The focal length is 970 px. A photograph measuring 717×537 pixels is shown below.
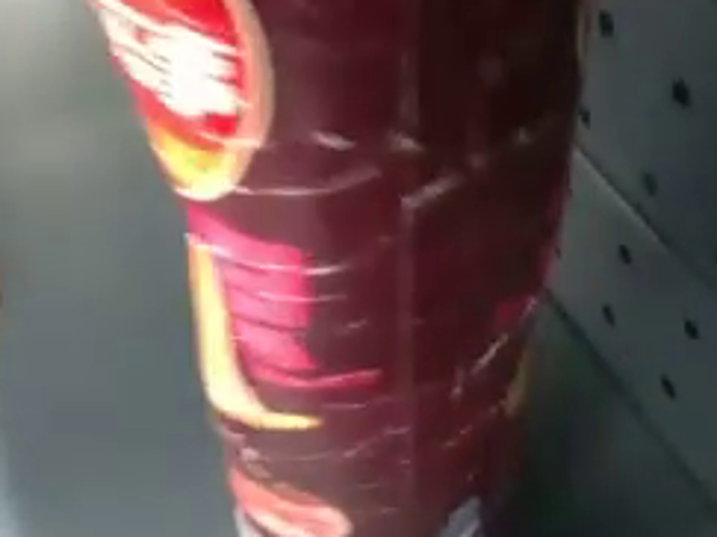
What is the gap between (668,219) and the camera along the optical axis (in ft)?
0.703

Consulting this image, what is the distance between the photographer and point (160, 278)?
0.297 m

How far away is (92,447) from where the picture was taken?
26.0cm

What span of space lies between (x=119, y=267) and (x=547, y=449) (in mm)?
139

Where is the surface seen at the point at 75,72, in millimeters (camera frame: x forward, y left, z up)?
(358, 106, 73)

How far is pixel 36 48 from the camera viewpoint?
1.202 feet

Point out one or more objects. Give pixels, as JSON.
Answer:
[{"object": "small can", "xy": [367, 216]}]

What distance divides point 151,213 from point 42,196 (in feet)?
0.125

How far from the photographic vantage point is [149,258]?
0.991 ft

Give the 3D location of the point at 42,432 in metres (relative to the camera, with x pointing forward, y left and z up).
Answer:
(0.262, 0.088, -0.045)

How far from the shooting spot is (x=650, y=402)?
0.823 ft

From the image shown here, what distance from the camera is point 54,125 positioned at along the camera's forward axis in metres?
0.339

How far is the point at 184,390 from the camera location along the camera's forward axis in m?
0.272
